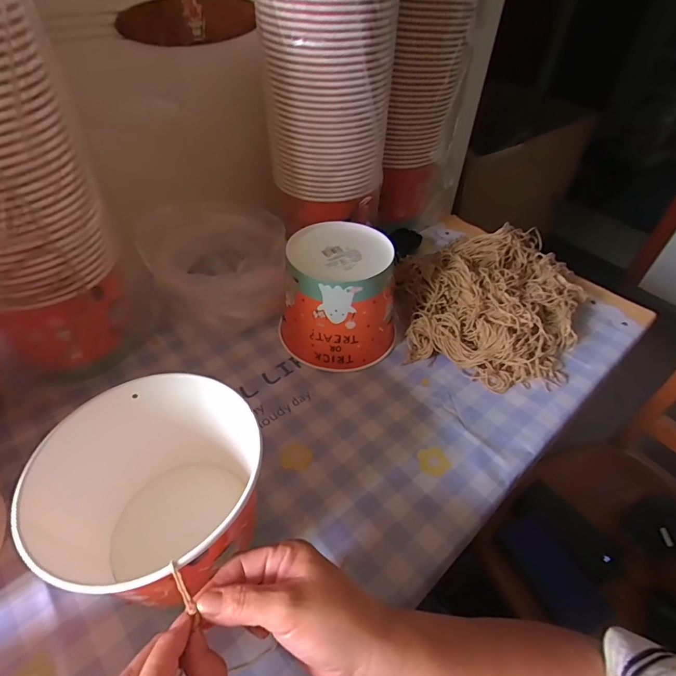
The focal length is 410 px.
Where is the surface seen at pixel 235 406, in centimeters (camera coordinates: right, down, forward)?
(-8.4, 5.7, 34.2)

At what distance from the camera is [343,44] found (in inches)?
18.23

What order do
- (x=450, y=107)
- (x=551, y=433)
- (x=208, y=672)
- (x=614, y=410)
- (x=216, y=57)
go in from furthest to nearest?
(x=614, y=410)
(x=216, y=57)
(x=450, y=107)
(x=551, y=433)
(x=208, y=672)

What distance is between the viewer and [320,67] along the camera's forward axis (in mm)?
477

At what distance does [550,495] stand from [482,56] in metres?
0.905

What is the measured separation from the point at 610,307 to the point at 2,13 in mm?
791

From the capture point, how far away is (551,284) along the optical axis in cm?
61.3

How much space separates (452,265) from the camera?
1.972 ft

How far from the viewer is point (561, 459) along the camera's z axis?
0.808m

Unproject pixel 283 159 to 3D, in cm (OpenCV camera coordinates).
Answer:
(-7.4, -24.3, 56.4)

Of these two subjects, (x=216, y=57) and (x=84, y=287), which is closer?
(x=84, y=287)

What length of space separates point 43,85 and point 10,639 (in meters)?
0.459

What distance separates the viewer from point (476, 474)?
44.2cm

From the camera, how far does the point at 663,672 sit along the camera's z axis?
0.264 meters

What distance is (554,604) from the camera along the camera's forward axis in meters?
0.607

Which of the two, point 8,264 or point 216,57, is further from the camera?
point 216,57

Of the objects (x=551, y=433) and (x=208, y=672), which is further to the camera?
(x=551, y=433)

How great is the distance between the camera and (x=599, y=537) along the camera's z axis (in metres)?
0.681

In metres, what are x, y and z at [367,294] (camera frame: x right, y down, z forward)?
(0.034, -0.051, 0.480)

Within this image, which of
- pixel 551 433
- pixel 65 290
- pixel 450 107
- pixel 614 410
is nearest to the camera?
pixel 65 290

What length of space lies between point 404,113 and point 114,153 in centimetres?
59.1

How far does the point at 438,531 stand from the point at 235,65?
0.842 m

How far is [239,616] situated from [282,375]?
31.0cm
